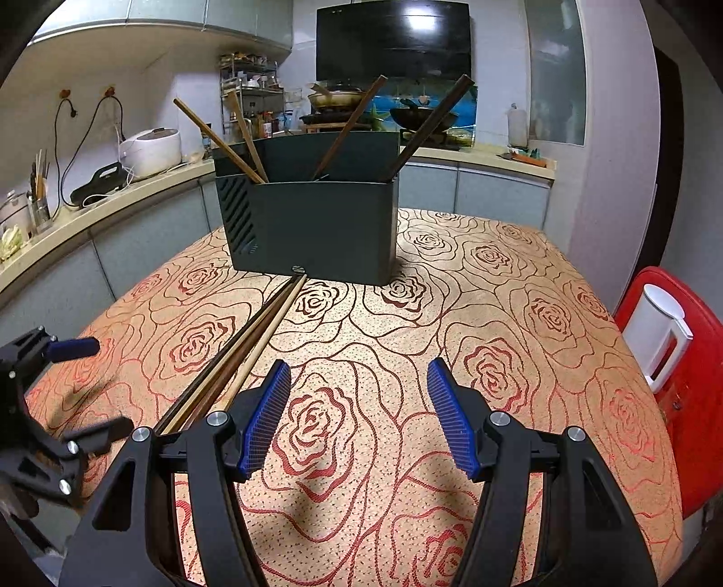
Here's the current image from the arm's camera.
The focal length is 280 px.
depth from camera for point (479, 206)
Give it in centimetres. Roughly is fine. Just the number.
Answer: 97
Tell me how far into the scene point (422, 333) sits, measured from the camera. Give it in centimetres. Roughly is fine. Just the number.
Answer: 24
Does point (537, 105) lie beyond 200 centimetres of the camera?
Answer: no
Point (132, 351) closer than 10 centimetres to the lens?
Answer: no
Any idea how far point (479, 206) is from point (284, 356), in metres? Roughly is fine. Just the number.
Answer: 1.00
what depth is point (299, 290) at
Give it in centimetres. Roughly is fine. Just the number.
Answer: 29
